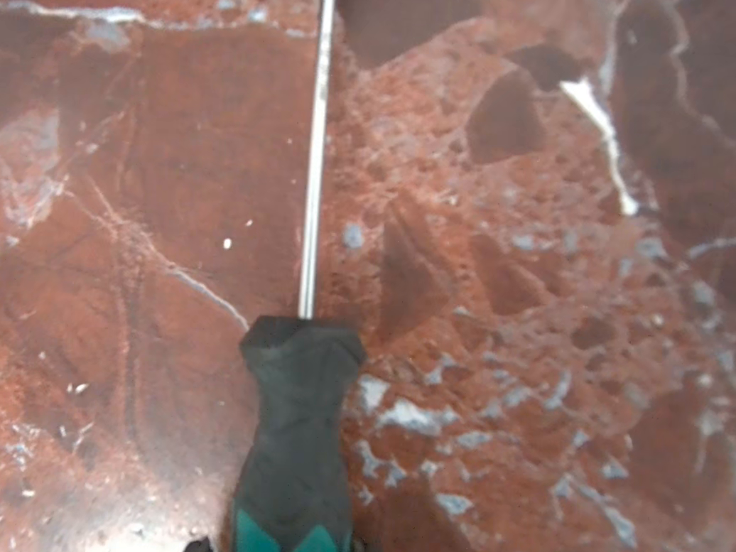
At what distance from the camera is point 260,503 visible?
0.077 m

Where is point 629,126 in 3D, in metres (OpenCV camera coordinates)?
(0.048, -0.027, 0.104)

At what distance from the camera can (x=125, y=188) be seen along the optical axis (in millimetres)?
102

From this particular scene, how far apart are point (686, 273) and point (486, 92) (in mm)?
49

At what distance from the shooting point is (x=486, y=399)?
0.329ft

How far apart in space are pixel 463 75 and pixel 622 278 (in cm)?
4.8

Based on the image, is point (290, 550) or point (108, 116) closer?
point (290, 550)

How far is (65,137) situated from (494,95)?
95 mm

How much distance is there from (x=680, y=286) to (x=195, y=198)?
9.7 centimetres

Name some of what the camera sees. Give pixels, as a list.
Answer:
- screwdriver (297, 451)

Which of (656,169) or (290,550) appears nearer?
(290,550)

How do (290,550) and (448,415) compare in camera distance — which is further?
(448,415)

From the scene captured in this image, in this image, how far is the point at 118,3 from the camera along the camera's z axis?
105mm

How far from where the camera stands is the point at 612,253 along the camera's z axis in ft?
0.335

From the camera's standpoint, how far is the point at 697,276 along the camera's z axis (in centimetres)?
10.2

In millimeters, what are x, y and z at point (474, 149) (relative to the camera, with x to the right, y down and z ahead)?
(20, -24, 103)

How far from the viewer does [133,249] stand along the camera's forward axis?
3.99 inches

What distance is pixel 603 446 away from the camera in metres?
0.100
